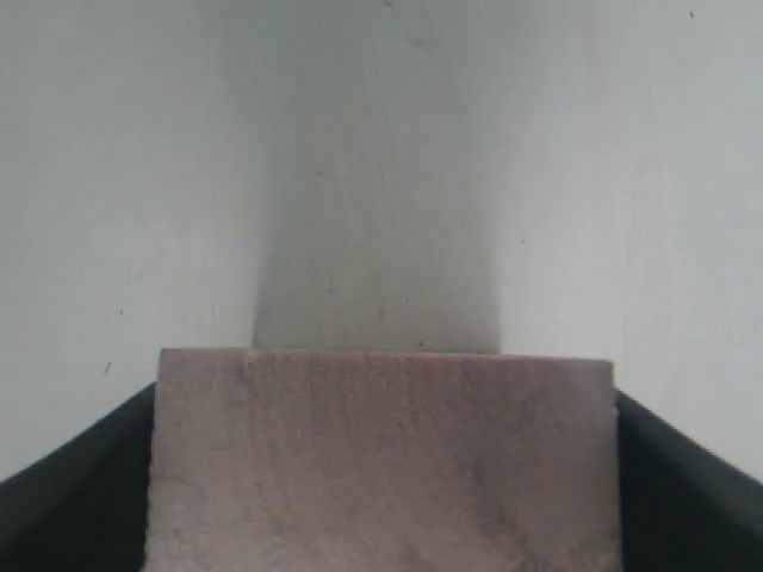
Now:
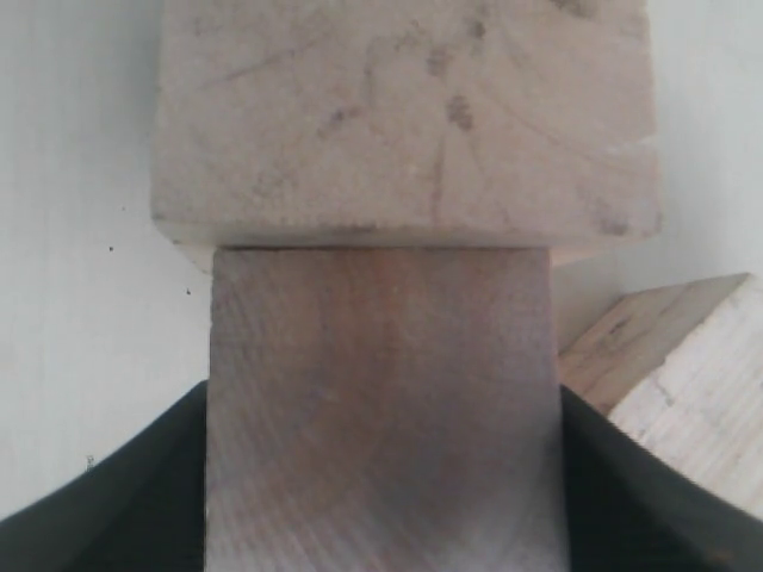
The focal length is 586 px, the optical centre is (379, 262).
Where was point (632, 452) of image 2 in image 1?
on the gripper
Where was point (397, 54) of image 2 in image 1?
out of view
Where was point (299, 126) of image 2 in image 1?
out of view
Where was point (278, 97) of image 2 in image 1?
out of view
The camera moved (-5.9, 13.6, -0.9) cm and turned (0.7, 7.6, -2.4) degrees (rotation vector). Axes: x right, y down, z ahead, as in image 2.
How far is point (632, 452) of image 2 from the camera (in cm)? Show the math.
Match in image 1: it moves with the camera, so can't triangulate
Depth ≈ 9.0 cm
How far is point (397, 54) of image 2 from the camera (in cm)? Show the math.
Match in image 1: out of view, so can't triangulate
Depth ≈ 9.4 cm
